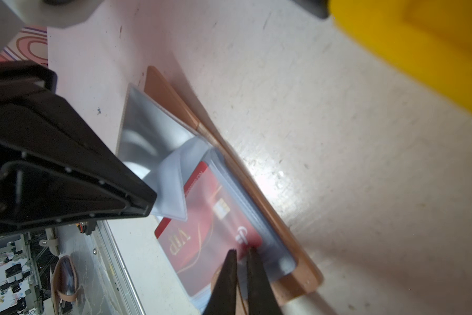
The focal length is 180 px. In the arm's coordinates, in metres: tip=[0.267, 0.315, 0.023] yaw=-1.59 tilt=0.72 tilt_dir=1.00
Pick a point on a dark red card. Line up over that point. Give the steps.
Dark red card: at (208, 224)
Spot straight below the gripper: (251, 248)
Gap right in the picture ≈ -0.025 m
Gap up in the picture ≈ 0.012 m
Picture right, in the arm's axes = (cos(yaw), sin(yaw)) = (cos(-1.59), sin(-1.59)) = (-0.019, -1.000)
Picture up, in the arm's axes = (-sin(yaw), cos(yaw)) = (1.000, -0.019)
Move = gap right · picture right + gap up · picture up = -0.025 · (-0.019, -1.000) + 0.012 · (1.000, -0.019) = (0.012, 0.025) m
Target = tip + move = (0.267, 0.315) + (0.012, 0.025) = (0.279, 0.340) m
Length of the move = √(0.012² + 0.025²) = 0.028 m
Lined up already (within 0.02 m)? 0.028 ≥ 0.02, so no
